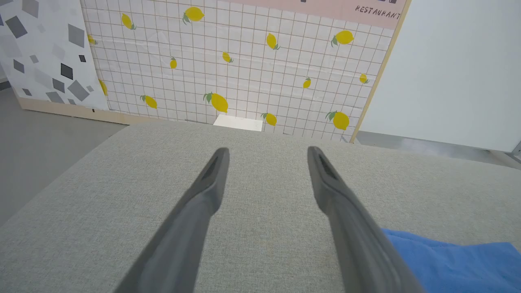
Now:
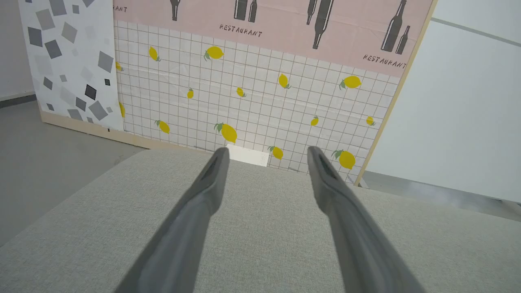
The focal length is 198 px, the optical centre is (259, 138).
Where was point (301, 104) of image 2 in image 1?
[292, 66]
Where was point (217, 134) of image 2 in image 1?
[207, 105]
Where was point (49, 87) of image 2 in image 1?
[21, 70]
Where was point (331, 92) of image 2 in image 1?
[323, 51]
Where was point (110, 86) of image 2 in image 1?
[86, 62]
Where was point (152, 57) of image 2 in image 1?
[126, 26]
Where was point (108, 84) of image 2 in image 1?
[83, 60]
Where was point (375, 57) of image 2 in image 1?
[368, 8]
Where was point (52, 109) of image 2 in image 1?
[29, 94]
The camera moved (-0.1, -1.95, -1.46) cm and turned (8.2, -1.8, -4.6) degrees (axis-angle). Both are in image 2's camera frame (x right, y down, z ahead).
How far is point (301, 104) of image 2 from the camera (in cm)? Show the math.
Same point in image 1: (292, 66)
Lens distortion: small
With the camera's turn undone = (292, 66) rotated by (-8.2, 1.8, 4.6) degrees = (301, 99)
Disparity in y = 99 - 104 = -5 px, too small to triangulate
Depth by eye ≈ 89.2 cm
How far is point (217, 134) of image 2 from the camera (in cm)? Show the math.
Same point in image 1: (207, 105)
Lens distortion: small
With the camera's turn undone = (207, 105) rotated by (-8.2, 1.8, 4.6) degrees = (216, 130)
Disparity in y = 130 - 134 = -4 px, too small to triangulate
Depth by eye ≈ 101.0 cm
